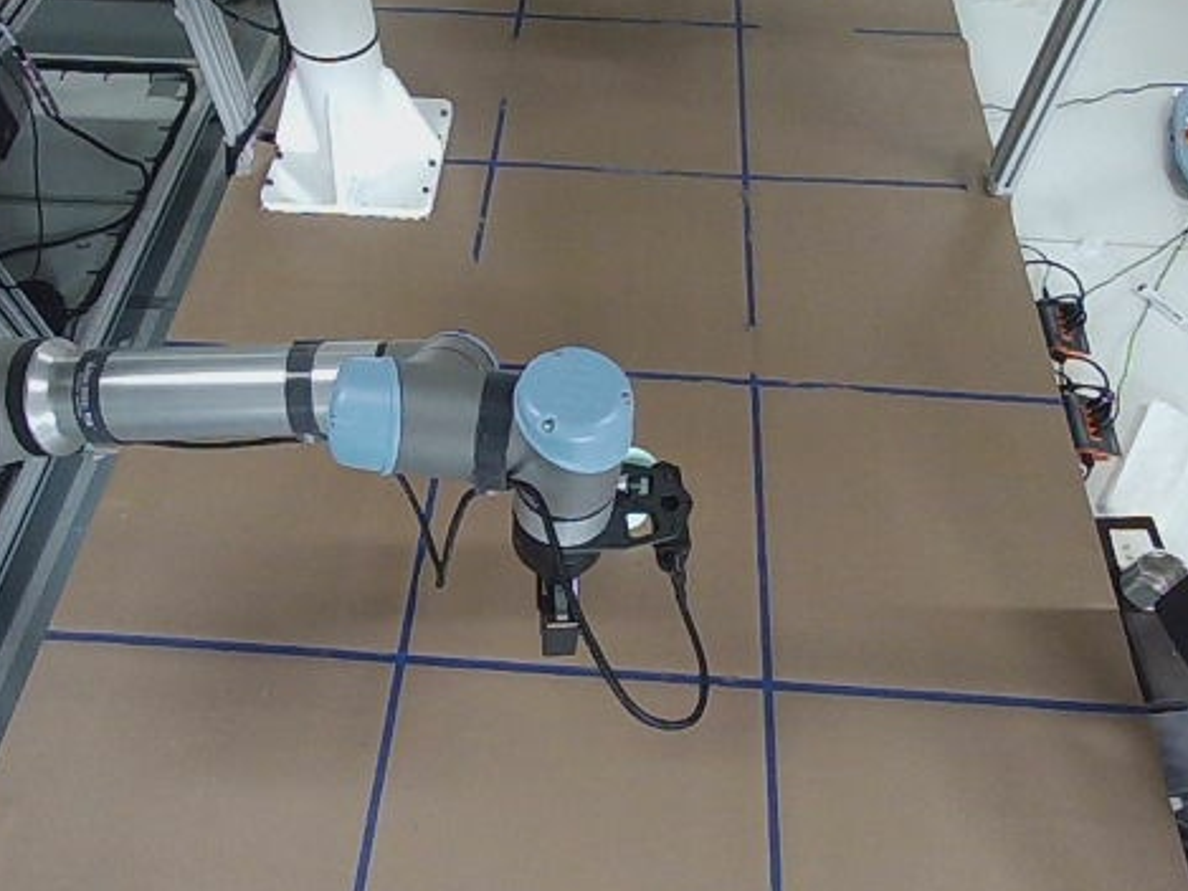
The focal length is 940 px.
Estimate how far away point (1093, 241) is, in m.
1.512
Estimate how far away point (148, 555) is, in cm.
109.3
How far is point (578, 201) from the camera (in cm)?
143.2
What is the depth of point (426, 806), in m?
0.937
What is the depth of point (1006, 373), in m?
1.248
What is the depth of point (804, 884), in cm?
89.7
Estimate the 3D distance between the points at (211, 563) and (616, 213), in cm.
75.0
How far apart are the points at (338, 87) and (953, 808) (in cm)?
116.6
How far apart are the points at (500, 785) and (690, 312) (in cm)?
66.8
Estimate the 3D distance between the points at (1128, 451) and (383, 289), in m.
1.056
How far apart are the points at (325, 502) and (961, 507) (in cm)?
76.8
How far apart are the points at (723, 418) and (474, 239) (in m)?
0.469
